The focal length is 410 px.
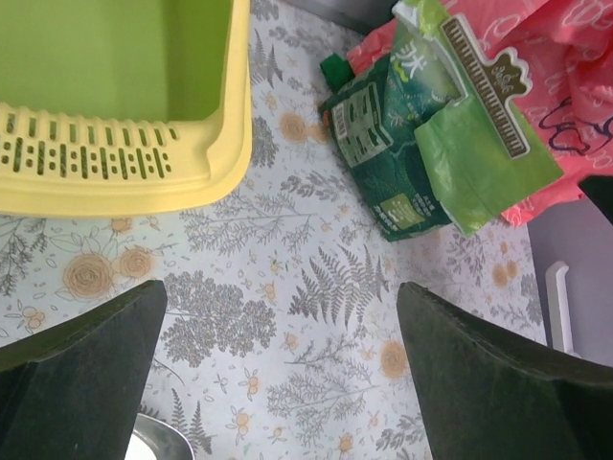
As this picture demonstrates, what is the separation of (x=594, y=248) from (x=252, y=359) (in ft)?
2.15

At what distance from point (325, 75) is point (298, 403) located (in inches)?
16.03

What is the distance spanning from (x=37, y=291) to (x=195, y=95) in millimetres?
219

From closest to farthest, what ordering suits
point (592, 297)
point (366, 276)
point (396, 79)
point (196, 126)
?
point (196, 126) → point (396, 79) → point (366, 276) → point (592, 297)

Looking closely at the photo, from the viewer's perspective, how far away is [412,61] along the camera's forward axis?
16.45 inches

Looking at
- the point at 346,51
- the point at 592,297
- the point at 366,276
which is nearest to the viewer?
the point at 366,276

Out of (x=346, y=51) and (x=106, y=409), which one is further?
(x=346, y=51)

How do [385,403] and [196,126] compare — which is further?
[385,403]

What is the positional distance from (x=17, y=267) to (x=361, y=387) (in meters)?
0.37

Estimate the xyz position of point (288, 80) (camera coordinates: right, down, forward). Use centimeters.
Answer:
(-2.3, -18.8, 51.8)

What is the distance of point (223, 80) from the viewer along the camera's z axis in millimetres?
332

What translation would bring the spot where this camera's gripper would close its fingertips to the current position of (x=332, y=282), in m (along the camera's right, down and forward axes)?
(0.040, 0.042, 0.342)

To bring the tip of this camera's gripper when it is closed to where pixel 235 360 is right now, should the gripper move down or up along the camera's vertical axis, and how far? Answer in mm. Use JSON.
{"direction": "down", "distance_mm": 109}

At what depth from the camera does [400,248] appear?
56.8 centimetres

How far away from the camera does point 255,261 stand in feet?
1.44

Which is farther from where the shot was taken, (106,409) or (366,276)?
(366,276)

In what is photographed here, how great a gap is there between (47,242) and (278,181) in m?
0.24

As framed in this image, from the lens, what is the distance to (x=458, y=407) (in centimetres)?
9.9

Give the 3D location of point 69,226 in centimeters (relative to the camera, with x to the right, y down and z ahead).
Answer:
(-20.5, -0.3, 34.4)

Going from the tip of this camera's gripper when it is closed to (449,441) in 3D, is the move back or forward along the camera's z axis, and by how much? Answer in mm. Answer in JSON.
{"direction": "back", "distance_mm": 45}

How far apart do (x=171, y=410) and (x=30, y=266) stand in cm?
17.2

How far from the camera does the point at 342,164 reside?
0.54 metres

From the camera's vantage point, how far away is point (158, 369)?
36.1 cm

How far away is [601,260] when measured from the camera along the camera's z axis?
730 millimetres

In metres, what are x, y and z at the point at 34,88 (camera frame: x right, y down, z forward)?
(-0.236, -0.123, 0.344)

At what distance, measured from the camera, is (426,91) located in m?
0.42

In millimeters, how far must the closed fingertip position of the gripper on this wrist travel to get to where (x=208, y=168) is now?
198
